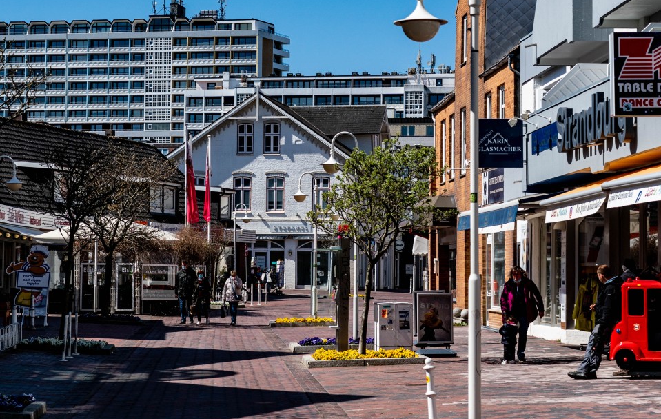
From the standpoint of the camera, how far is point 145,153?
61457 mm

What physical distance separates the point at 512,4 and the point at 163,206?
85.5 feet

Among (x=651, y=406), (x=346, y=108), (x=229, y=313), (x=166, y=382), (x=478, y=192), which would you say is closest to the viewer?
(x=478, y=192)

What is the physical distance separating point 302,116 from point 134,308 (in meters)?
39.0

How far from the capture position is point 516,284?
67.6ft

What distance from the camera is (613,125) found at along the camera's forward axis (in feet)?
61.2

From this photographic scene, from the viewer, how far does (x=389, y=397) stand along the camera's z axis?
15645 millimetres

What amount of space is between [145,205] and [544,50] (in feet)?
55.5

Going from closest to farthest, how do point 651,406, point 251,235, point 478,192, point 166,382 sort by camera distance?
point 478,192
point 651,406
point 166,382
point 251,235

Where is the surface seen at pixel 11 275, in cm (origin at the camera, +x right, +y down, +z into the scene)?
(-1207, 250, 4331)

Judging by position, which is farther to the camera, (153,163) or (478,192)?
(153,163)

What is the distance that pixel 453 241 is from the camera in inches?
1682

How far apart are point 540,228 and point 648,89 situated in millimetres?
12832

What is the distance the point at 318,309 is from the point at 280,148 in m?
27.5

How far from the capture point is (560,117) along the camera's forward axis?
21.9 metres

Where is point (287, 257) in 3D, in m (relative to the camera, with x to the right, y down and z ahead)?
(-2.62, 2.92, 70.26)

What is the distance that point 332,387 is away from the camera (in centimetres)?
1737

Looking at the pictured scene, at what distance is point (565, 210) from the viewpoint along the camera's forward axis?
19.8 m

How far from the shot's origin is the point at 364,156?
940 inches

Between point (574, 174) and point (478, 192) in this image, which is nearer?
point (478, 192)

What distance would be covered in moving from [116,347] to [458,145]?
1552 cm

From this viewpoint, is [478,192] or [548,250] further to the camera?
[548,250]

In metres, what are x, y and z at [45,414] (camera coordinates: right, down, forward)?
(-3.52, 2.53, 14.17)
